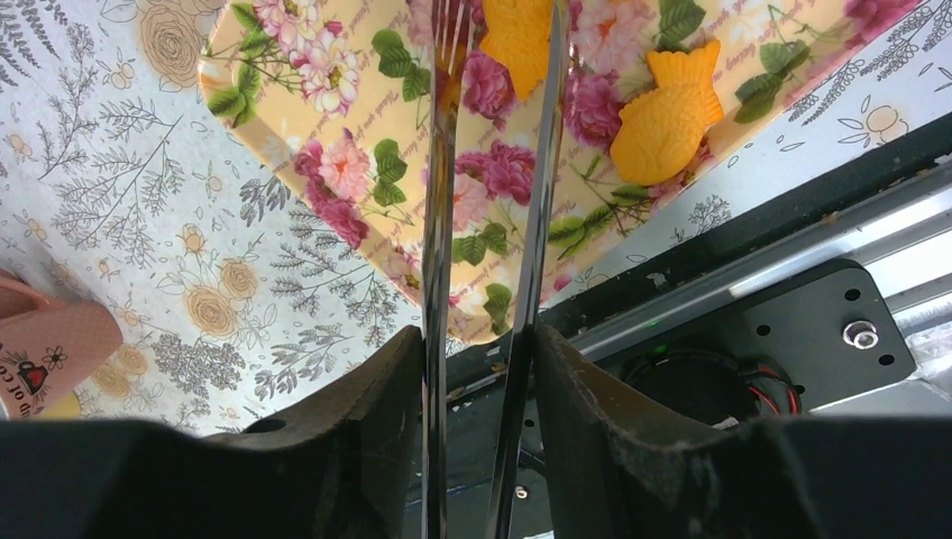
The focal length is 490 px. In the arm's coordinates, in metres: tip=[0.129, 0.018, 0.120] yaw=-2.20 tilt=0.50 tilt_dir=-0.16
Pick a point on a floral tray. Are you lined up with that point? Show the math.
Floral tray: pixel (316, 64)
Going straight down, the gripper lands at: (534, 218)
Gap right in the image ≈ -0.114 m
Gap up in the image ≈ 0.074 m
Image right, in the arm's axes = (cos(yaw), sin(yaw)) = (cos(-2.20), sin(-2.20)) = (-0.589, -0.808)
Image up, in the arm's axes = (-sin(yaw), cos(yaw)) = (0.808, -0.589)
Move = gap right × image right + gap up × image up = -0.114 × (-0.589, -0.808) + 0.074 × (0.808, -0.589) = (0.127, 0.049) m
Goal = tip + move = (0.129, 0.018) + (0.127, 0.049) = (0.256, 0.067) m
Length of the move = √(0.127² + 0.049²) = 0.136 m
Lined up (within 0.02 m)? 0.136 ≥ 0.02, so no
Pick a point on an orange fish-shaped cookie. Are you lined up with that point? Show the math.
Orange fish-shaped cookie: pixel (669, 117)
Going straight down, the gripper lands at: (534, 218)
Gap right in the image ≈ 0.057 m
Gap up in the image ≈ 0.054 m
Image right, in the arm's axes = (cos(yaw), sin(yaw)) = (cos(-2.20), sin(-2.20)) = (-0.589, -0.808)
Image up, in the arm's axes = (-sin(yaw), cos(yaw)) = (0.808, -0.589)
Move = gap right × image right + gap up × image up = 0.057 × (-0.589, -0.808) + 0.054 × (0.808, -0.589) = (0.010, -0.078) m
Goal = tip + move = (0.129, 0.018) + (0.010, -0.078) = (0.139, -0.060) m
Length of the move = √(0.010² + (-0.078)²) = 0.079 m
Lined up (within 0.02 m)? 0.079 ≥ 0.02, so no
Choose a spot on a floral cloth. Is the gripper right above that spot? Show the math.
Floral cloth: pixel (156, 227)
Going straight down, the gripper lands at: (534, 218)
Gap right in the image ≈ -0.251 m
Gap up in the image ≈ -0.023 m
Image right, in the arm's axes = (cos(yaw), sin(yaw)) = (cos(-2.20), sin(-2.20)) = (-0.589, -0.808)
Image up, in the arm's axes = (-sin(yaw), cos(yaw)) = (0.808, -0.589)
Move = gap right × image right + gap up × image up = -0.251 × (-0.589, -0.808) + (-0.023) × (0.808, -0.589) = (0.129, 0.216) m
Goal = tip + move = (0.129, 0.018) + (0.129, 0.216) = (0.258, 0.234) m
Length of the move = √(0.129² + 0.216²) = 0.252 m
Lined up (within 0.02 m)? 0.252 ≥ 0.02, so no
